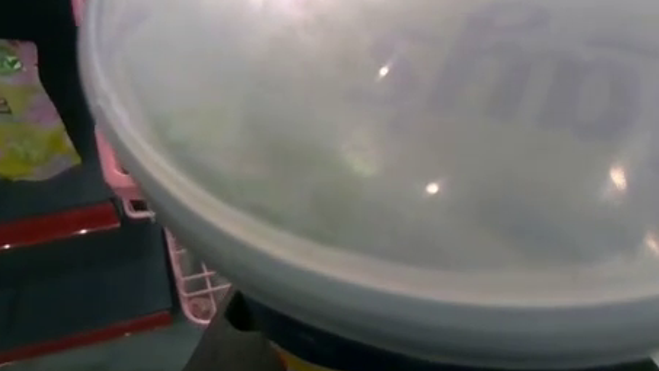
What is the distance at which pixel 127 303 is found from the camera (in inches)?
40.38

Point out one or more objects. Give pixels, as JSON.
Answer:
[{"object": "clear-lidded round canister", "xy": [450, 134]}]

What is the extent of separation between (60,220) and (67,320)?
1.351ft

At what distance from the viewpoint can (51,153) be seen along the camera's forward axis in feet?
2.220

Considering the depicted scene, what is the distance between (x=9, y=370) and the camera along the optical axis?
3.410ft

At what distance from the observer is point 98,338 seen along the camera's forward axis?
101.9 centimetres

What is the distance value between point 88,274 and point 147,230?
147 mm

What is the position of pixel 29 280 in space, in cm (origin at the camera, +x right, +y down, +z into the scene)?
(-61.9, 19.8, 101.8)

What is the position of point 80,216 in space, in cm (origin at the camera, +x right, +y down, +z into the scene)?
(-35.2, 4.4, 69.8)

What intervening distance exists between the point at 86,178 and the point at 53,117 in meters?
0.113

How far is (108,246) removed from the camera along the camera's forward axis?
1.063 meters

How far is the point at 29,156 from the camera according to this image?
66.5 centimetres

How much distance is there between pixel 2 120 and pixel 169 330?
649 millimetres

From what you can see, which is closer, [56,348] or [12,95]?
[12,95]

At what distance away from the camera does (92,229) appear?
2.319 feet

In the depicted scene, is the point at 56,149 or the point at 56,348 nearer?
the point at 56,149

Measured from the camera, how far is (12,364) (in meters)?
1.042

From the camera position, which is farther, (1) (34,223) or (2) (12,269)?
(2) (12,269)
